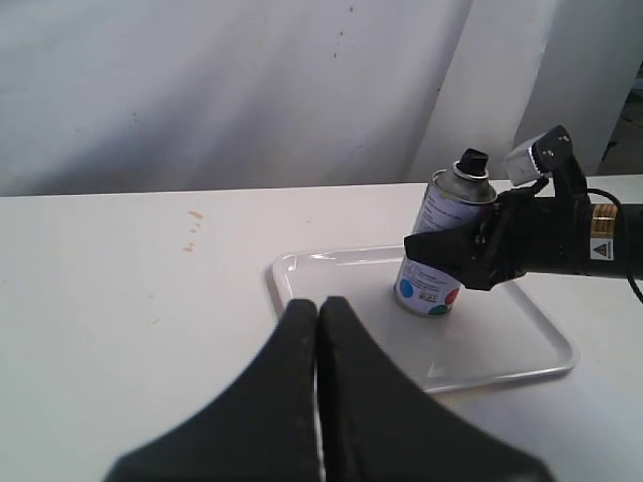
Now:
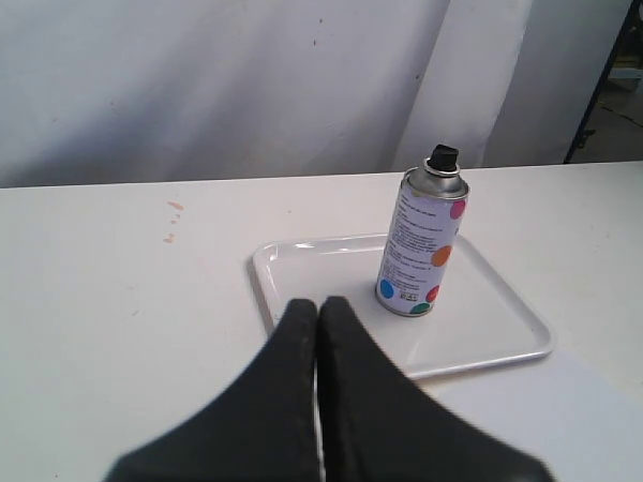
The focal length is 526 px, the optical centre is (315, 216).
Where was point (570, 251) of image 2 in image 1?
hidden
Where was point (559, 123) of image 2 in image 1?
[581, 136]
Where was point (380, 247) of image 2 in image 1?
[399, 259]
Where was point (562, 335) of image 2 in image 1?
[586, 351]
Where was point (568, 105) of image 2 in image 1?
[590, 118]
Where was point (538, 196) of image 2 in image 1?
hidden
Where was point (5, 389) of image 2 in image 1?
[27, 394]
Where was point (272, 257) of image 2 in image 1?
[291, 267]
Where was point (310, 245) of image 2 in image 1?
[329, 257]
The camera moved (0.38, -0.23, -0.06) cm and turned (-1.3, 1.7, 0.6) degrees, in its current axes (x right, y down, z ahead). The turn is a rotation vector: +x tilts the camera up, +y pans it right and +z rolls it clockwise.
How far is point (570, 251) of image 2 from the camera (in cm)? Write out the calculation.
Same point in image 1: hidden, so can't triangulate
Estimated depth ≈ 68.8 cm
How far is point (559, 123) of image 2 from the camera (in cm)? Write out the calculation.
Same point in image 1: (581, 136)
Lens distortion: small
With the camera's turn undone = (581, 136) rotated by (1.3, -1.7, -0.6) degrees = (562, 122)
Disparity in x = 562 - 559 = 3 px, too small to triangulate
Estimated depth ≈ 102.6 cm
